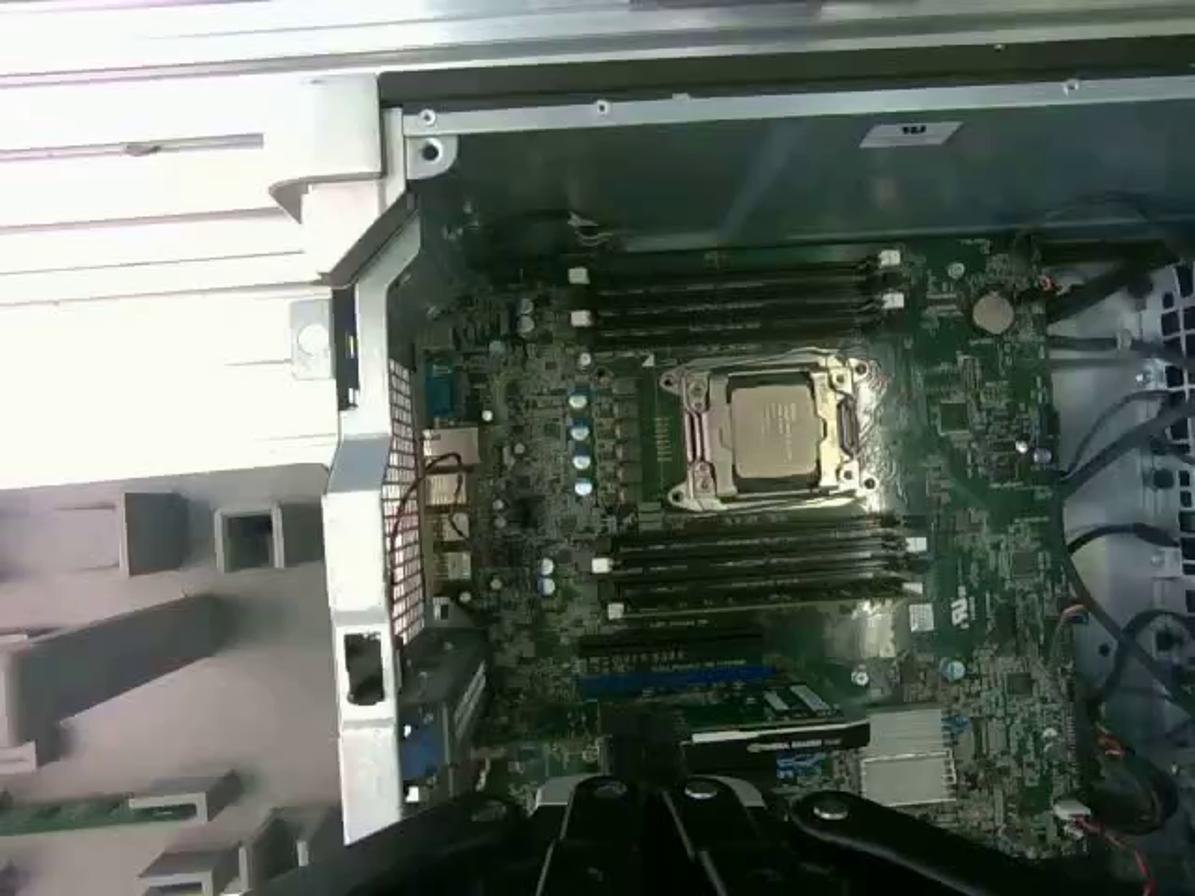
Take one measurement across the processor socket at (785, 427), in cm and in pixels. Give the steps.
True size: about 8.2 cm
Edge pixels: (686, 437), (855, 421)
Size in pixels = sqrt((855 - 686)^2 + (437 - 421)^2) = 170 px
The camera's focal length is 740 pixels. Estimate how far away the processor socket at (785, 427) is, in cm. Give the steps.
Depth = focal length * true size / size in pixels = 740 * 8.2 / 170 = 35.7 cm
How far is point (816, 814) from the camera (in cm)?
11.1
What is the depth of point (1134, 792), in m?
0.352
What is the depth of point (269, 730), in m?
0.361
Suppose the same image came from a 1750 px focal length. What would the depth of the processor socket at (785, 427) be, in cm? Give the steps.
Depth = focal length * true size / size in pixels = 1750 * 8.2 / 170 = 84.4 cm
